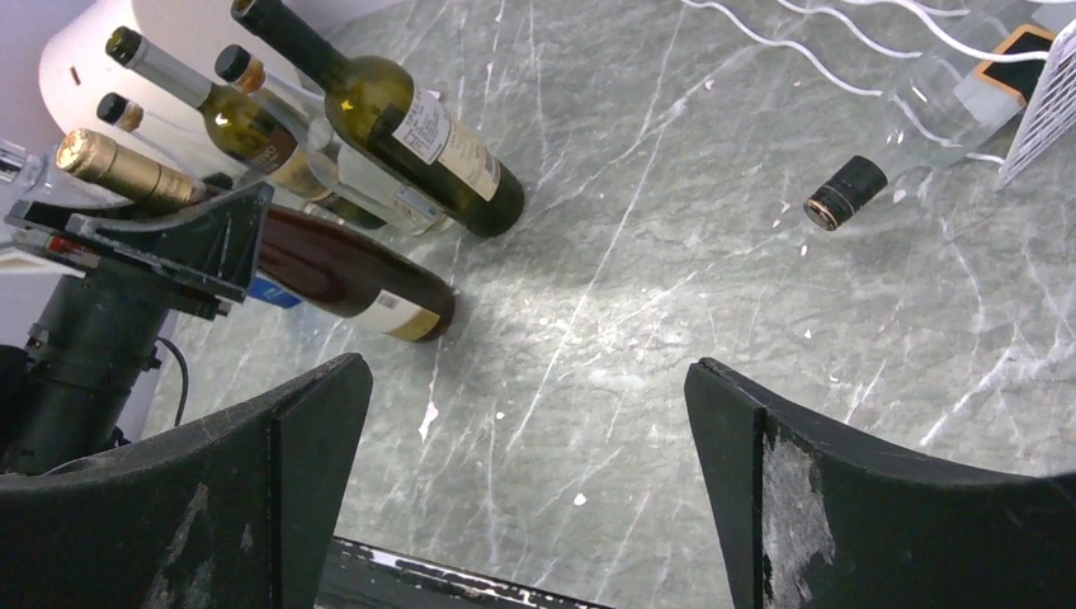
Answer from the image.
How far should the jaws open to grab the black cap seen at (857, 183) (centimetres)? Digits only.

3

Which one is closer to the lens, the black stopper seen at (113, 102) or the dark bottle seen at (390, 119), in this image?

dark bottle

